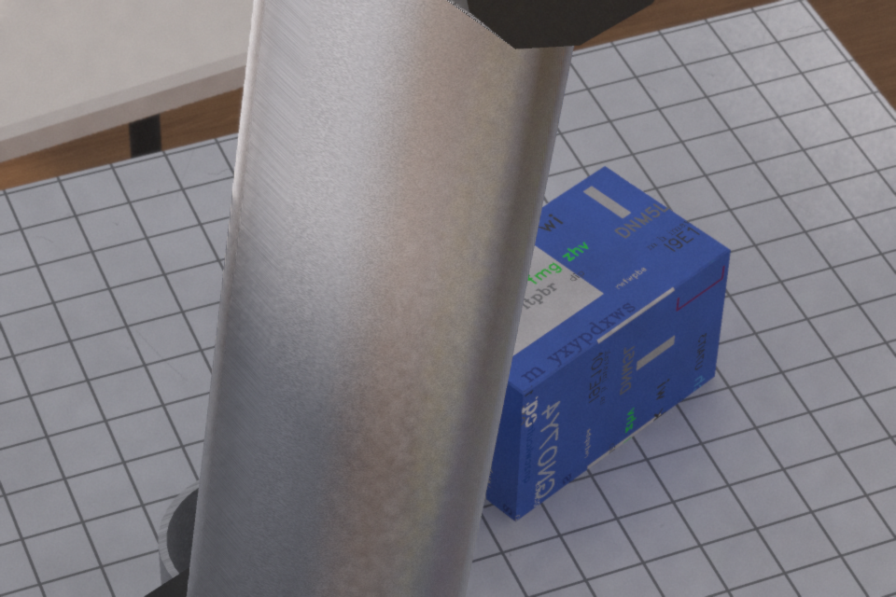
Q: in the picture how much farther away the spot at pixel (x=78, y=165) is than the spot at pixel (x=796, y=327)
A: 4.2 feet
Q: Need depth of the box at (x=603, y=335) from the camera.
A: 3.7 feet
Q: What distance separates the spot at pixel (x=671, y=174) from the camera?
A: 4.3 feet
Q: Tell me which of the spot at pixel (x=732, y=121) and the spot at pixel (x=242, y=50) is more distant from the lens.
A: The spot at pixel (x=242, y=50)
